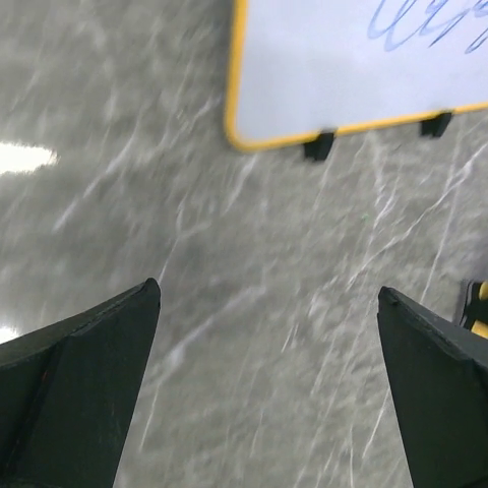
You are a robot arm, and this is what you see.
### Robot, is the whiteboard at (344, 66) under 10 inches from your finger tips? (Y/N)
Y.

